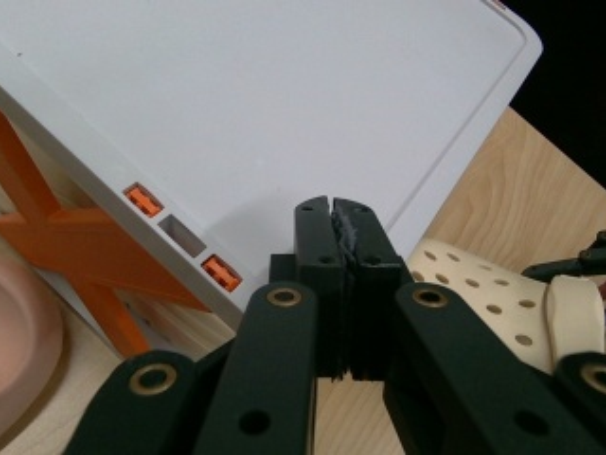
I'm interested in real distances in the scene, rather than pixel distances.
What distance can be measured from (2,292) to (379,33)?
21.6 cm

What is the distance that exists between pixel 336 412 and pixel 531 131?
0.443 metres

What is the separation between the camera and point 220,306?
0.101 m

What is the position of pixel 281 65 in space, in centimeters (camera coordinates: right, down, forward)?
(-0.8, -5.8, 14.7)

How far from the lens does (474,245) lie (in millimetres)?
386

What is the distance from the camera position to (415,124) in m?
0.159

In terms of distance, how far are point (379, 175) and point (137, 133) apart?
0.251 ft

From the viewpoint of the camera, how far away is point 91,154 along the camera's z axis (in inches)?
3.99

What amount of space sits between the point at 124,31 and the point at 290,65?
0.057m

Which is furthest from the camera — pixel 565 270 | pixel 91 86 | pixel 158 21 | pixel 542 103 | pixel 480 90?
pixel 542 103

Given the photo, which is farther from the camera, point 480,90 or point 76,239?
point 480,90

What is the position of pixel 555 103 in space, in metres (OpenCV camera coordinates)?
(0.377, -0.185, 0.621)

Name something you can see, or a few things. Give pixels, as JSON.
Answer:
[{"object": "clog", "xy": [474, 292]}]

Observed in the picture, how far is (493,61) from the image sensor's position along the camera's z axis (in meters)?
0.206

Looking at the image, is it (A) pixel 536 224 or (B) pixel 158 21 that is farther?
(A) pixel 536 224

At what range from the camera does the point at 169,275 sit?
0.390 feet

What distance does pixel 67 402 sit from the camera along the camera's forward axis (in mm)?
215

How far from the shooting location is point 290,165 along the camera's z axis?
0.127 meters
